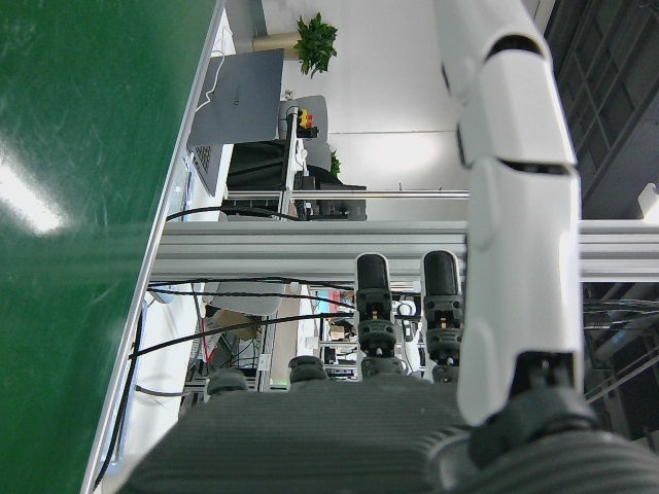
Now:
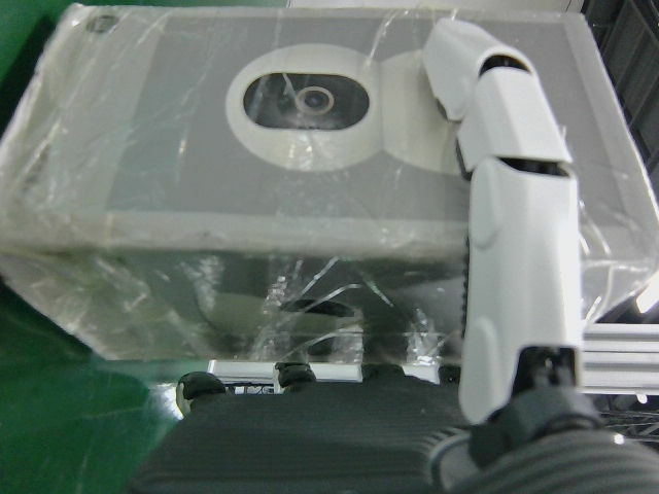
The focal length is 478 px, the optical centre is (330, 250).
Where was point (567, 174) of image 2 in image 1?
on the gripper
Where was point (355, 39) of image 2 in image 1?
out of view
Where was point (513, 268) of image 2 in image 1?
moved
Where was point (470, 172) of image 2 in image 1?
on the gripper
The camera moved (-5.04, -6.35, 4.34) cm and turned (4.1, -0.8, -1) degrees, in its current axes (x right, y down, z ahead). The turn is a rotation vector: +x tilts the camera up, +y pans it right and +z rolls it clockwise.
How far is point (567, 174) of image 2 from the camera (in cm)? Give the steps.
In image 1: it moves with the camera, so can't triangulate
Depth ≈ 9.9 cm
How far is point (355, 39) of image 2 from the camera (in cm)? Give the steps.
In image 1: out of view, so can't triangulate
Depth ≈ 18.6 cm
